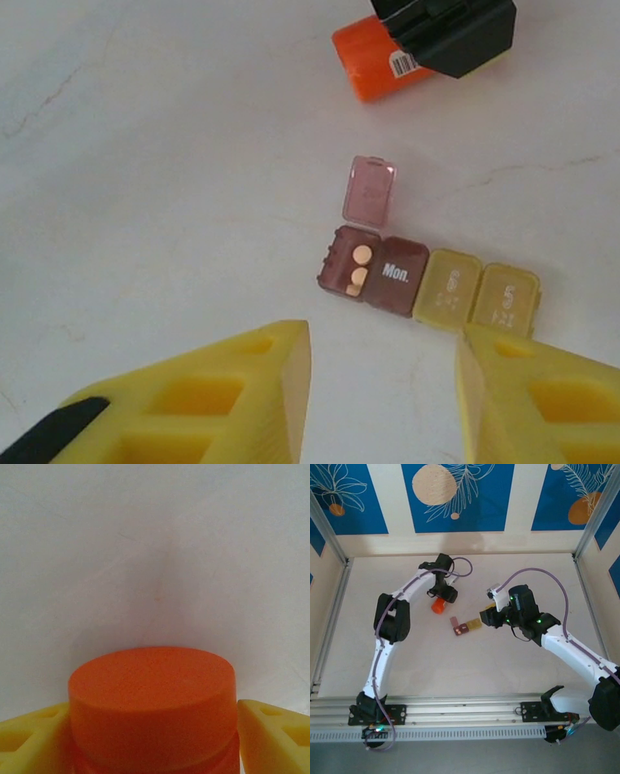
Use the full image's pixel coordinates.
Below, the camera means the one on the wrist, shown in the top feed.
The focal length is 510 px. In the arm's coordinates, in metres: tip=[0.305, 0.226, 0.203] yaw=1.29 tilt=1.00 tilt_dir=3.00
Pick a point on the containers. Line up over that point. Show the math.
Containers: at (411, 282)
Spot straight below the gripper: (460, 413)
Gap right in the picture: about -0.018 m
Gap up in the picture: about 0.060 m
Picture right, in the arm's axes = (cos(yaw), sin(yaw)) = (cos(1.29), sin(1.29)) = (0.277, 0.961)
Picture up, in the arm's axes = (-sin(yaw), cos(yaw)) = (-0.961, 0.277)
Move = gap right * picture right + gap up * picture up = -0.018 * (0.277, 0.961) + 0.060 * (-0.961, 0.277) = (-0.063, -0.001) m
Goal = tip + move = (0.305, 0.226) + (-0.063, -0.001) = (0.242, 0.225) m
Distance to move = sqrt((-0.063)^2 + (-0.001)^2) = 0.063 m
Lined up before moving (within 0.02 m)? 0.063 >= 0.02, so no
